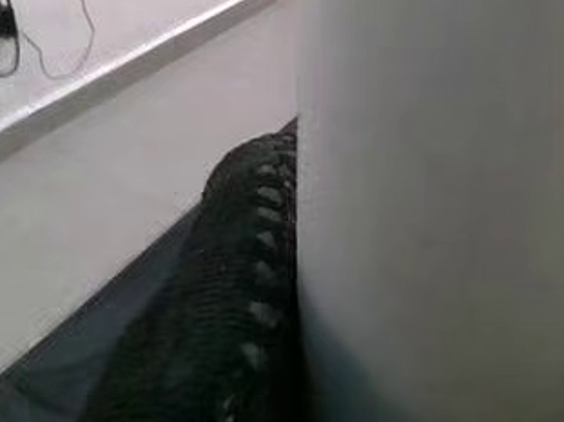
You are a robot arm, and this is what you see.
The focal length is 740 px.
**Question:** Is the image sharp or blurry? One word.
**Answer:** Blurry

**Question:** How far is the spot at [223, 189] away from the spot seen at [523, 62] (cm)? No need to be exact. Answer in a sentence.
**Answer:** My estimate is 4 cm.

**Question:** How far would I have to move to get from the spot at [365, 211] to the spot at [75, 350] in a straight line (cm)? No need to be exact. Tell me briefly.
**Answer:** Around 21 cm, point to point.

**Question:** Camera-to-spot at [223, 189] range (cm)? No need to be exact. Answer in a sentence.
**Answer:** The spot at [223, 189] sits about 8 cm away.

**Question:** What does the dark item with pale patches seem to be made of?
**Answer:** Knitted fabric

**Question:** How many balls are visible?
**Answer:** There are no balls visible.

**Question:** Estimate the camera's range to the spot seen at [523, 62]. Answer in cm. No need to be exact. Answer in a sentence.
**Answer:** That's 5 cm.

